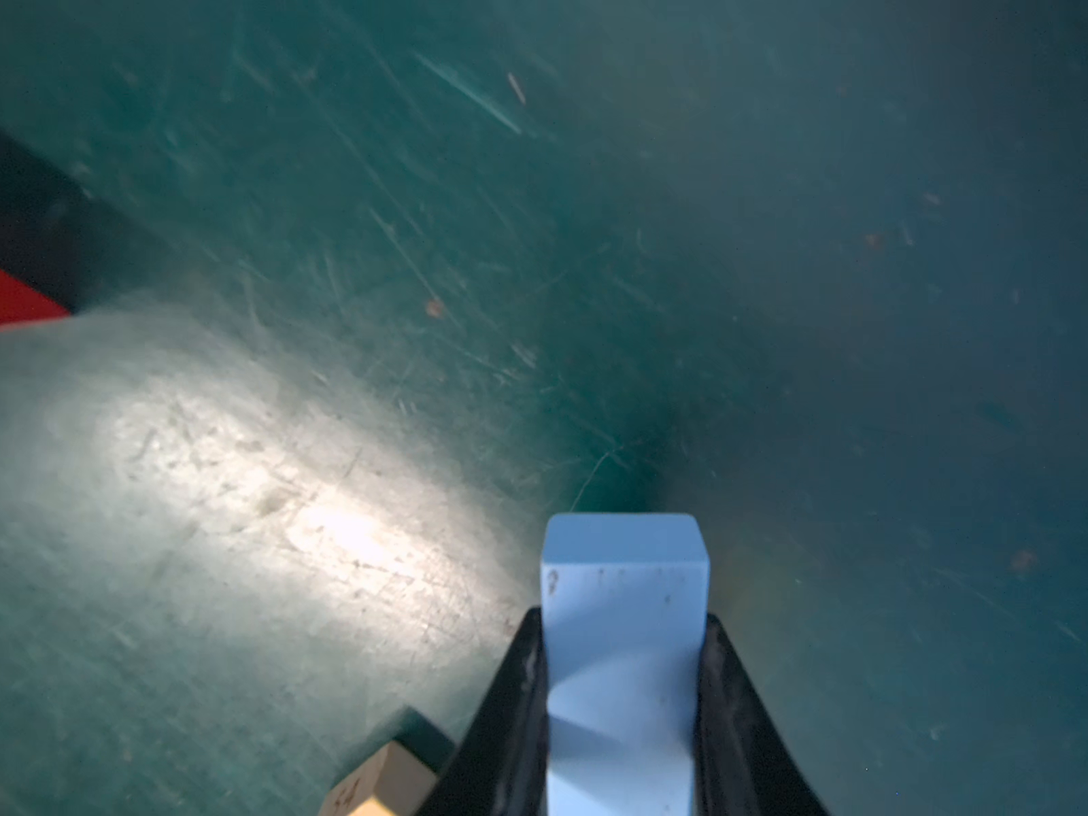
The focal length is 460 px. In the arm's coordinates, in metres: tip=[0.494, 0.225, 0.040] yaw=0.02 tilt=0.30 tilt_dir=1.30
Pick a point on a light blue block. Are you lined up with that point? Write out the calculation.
Light blue block: pixel (623, 559)
Spot straight below the gripper: (621, 663)
Error right in the image ≈ -0.001 m
Error up in the image ≈ 0.027 m
Image right, in the arm's axes = (cos(yaw), sin(yaw)) = (cos(0.02), sin(0.02)) = (1.000, 0.020)
Image up, in the arm's axes = (-sin(yaw), cos(yaw)) = (-0.020, 1.000)
Move = error right × image right + error up × image up = -0.001 × (1.000, 0.020) + 0.027 × (-0.020, 1.000) = (-0.002, 0.027) m
Target = tip + move = (0.494, 0.225) + (-0.002, 0.027) = (0.492, 0.252) m
Distance to move = √((-0.002)² + 0.027²) = 0.027 m
Lined up (within 0.02 m)? 0.027 ≥ 0.02, so no
